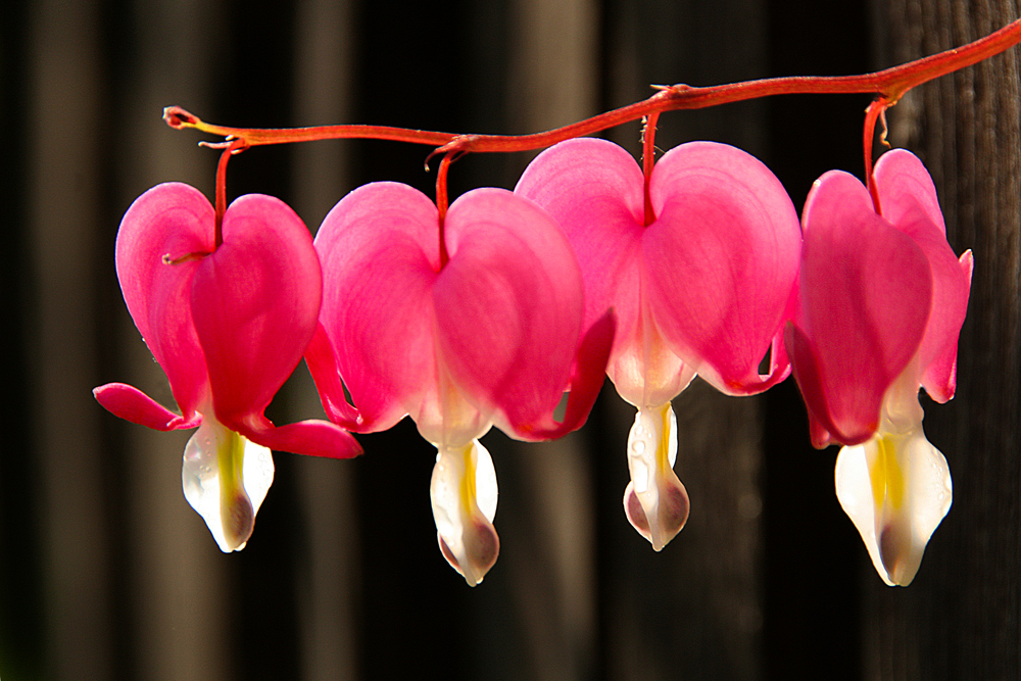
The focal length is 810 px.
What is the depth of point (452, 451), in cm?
5.5
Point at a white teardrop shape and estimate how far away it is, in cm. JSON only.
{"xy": [894, 498], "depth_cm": 5.3}
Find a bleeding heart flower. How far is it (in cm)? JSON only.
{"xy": [881, 349], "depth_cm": 4.9}
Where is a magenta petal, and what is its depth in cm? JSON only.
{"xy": [855, 307], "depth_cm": 4.9}
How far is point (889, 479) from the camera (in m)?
0.05
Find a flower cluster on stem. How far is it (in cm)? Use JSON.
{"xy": [560, 313], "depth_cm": 5.1}
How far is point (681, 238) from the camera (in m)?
0.05
